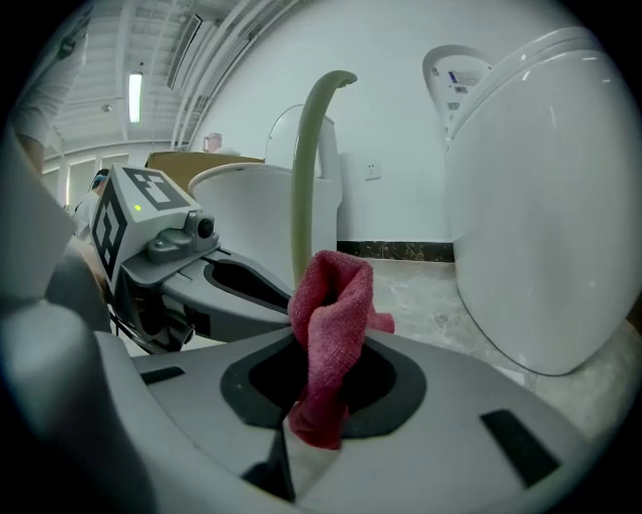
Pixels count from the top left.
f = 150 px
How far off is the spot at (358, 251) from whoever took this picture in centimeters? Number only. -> 84.0
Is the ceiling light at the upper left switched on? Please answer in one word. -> Yes
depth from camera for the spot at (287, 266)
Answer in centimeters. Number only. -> 49.3
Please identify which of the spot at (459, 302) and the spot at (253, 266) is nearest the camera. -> spot at (253, 266)
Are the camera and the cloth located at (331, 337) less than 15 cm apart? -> Yes.
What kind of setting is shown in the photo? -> A bathroom-like area with toilets
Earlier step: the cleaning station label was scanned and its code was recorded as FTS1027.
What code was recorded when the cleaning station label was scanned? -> FTS1027
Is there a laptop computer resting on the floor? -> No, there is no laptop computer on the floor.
